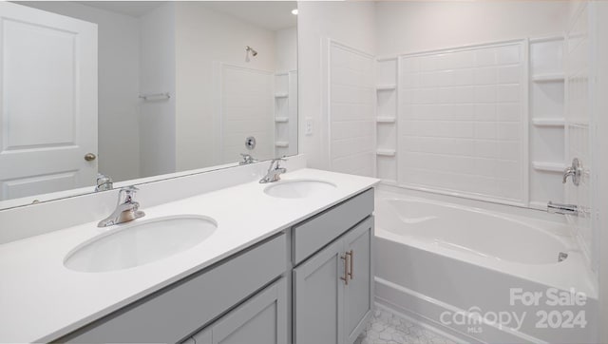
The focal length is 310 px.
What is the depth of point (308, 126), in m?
2.254
